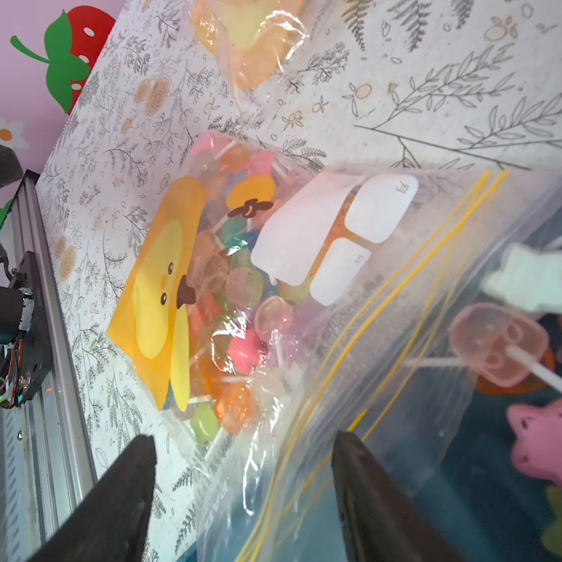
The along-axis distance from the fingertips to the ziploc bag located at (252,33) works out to 22.1 cm.
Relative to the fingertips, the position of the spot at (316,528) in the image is lower.
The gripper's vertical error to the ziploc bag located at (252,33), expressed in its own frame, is 13.3 cm up.
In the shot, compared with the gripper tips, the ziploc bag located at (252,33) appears higher.
